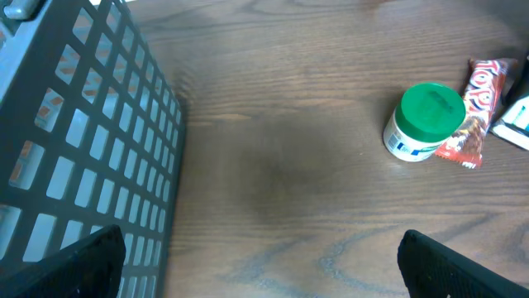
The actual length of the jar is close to 9.9 centimeters.
